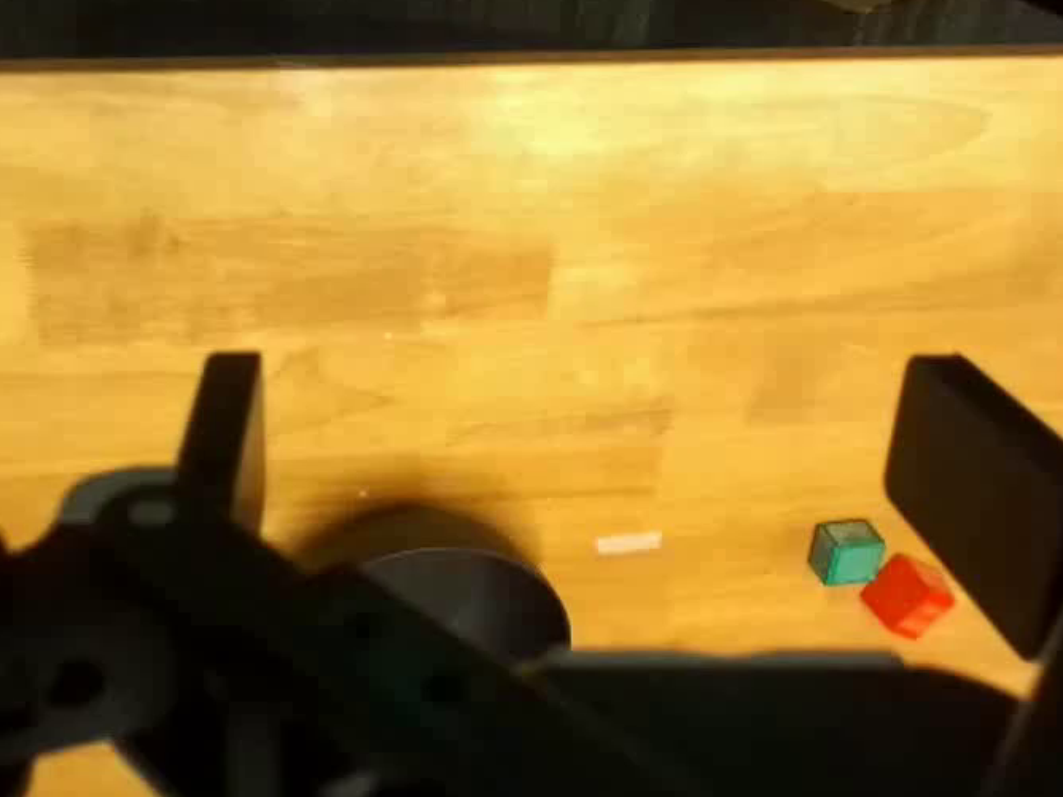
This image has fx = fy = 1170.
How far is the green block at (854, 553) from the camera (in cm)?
70.5
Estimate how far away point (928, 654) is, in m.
0.78
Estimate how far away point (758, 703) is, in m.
0.09
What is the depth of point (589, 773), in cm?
7.3
